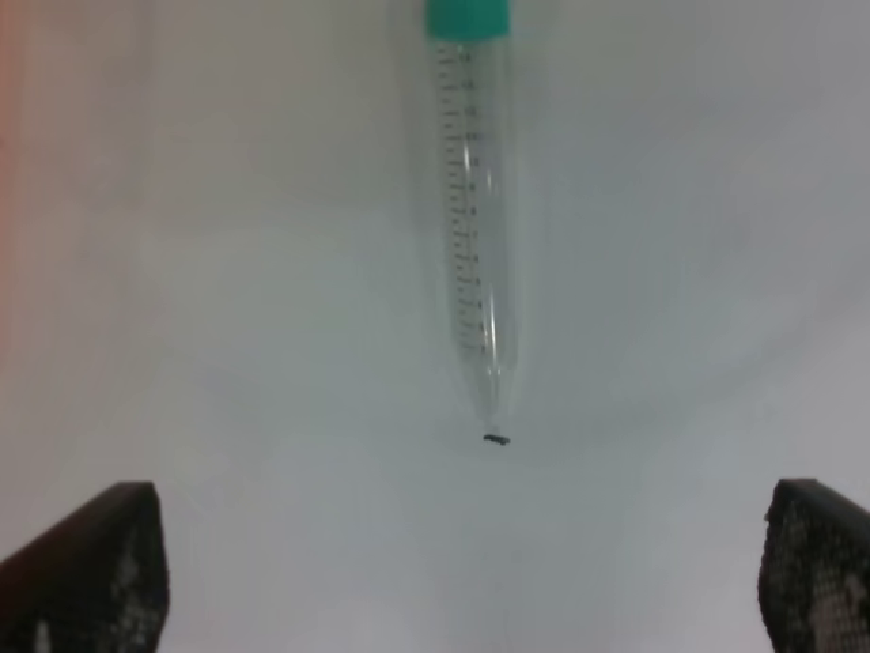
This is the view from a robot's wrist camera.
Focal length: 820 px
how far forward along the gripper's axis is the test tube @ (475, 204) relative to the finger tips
Roughly 13.3 cm.
